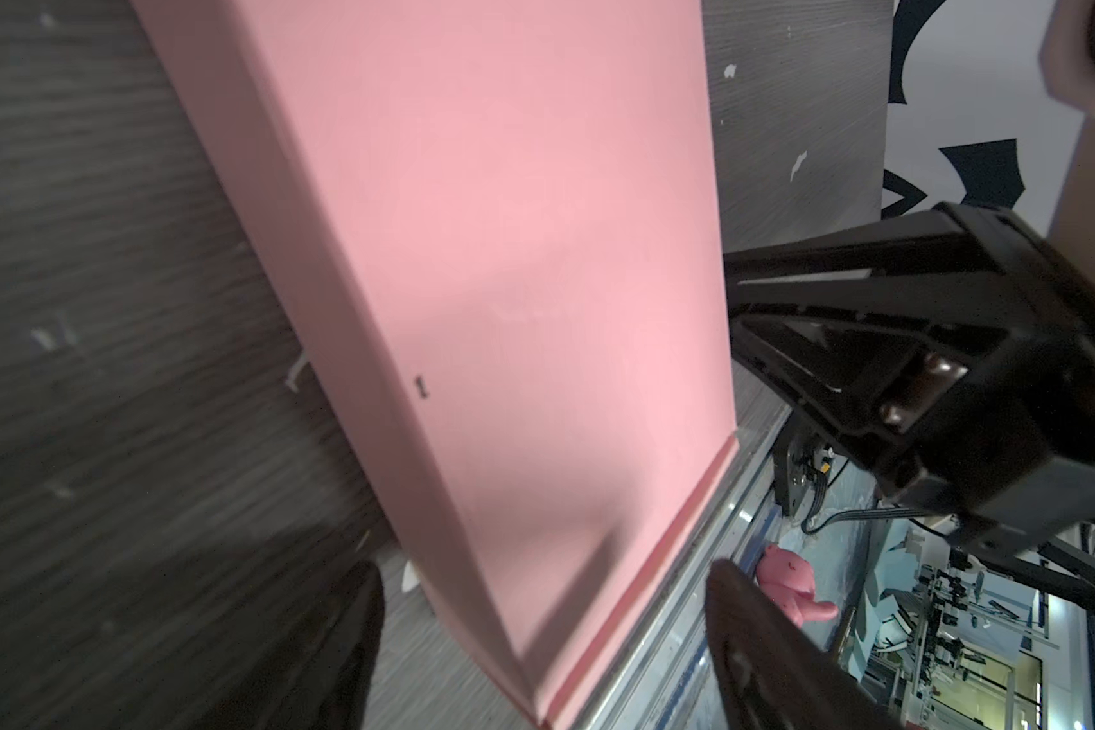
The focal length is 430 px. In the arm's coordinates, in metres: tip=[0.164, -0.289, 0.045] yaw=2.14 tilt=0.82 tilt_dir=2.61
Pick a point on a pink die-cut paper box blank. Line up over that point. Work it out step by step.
Pink die-cut paper box blank: pixel (456, 132)
Going straight down, the gripper lands at: (535, 591)
Error right in the picture ≈ -0.023 m
Error up in the picture ≈ 0.083 m
Picture right, in the arm's axes = (cos(yaw), sin(yaw)) = (cos(2.14), sin(2.14)) = (-0.539, 0.842)
Picture up, in the arm's axes = (-sin(yaw), cos(yaw)) = (-0.842, -0.539)
Move = error right × picture right + error up × picture up = -0.023 × (-0.539, 0.842) + 0.083 × (-0.842, -0.539) = (-0.057, -0.064) m
Target = tip + move = (0.164, -0.289) + (-0.057, -0.064) = (0.107, -0.353) m
Length of the move = √((-0.057)² + (-0.064)²) = 0.086 m
Already lined up (within 0.02 m)? 0.086 ≥ 0.02, so no
